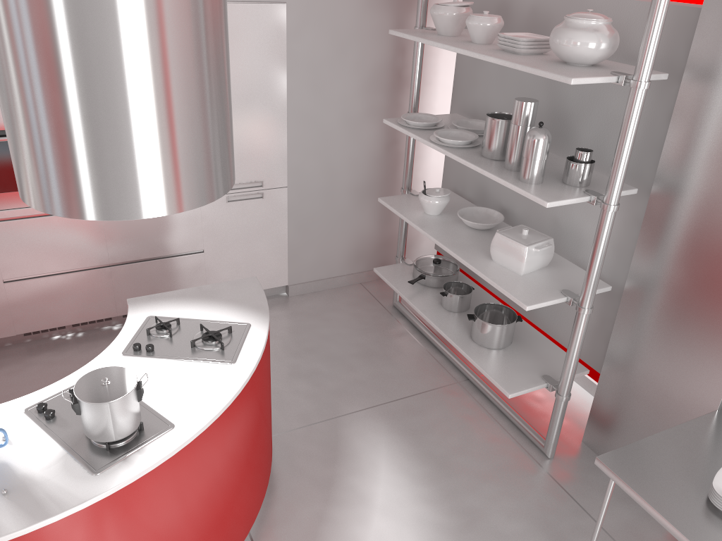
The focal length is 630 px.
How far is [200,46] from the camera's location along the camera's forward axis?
1.66 m

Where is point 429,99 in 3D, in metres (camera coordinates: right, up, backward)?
(0.49, 1.23, -4.50)

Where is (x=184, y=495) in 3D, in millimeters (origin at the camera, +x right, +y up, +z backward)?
(-603, -769, -2135)

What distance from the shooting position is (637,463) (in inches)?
92.2

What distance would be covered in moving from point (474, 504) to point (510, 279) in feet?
3.61

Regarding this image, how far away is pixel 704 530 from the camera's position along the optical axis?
208 cm

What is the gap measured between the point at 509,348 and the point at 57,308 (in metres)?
2.79

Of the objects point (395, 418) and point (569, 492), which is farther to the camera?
point (395, 418)

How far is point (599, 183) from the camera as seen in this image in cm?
289

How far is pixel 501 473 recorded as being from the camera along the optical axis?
319 centimetres

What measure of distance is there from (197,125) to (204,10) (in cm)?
30

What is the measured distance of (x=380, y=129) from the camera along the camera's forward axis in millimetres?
4426

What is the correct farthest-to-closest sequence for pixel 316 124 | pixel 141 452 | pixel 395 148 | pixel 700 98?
pixel 395 148, pixel 316 124, pixel 700 98, pixel 141 452

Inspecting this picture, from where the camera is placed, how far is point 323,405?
142 inches

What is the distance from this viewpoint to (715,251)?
254cm

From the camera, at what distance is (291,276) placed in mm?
4631

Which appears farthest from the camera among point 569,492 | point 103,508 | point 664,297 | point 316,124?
point 316,124

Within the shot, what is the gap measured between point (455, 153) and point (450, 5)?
80 cm

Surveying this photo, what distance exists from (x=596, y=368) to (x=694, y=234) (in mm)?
996

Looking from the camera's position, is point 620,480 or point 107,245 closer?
point 620,480

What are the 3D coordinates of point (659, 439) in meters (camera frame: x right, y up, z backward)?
(1.18, -0.67, -2.46)

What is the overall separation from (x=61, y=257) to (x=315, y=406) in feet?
5.92
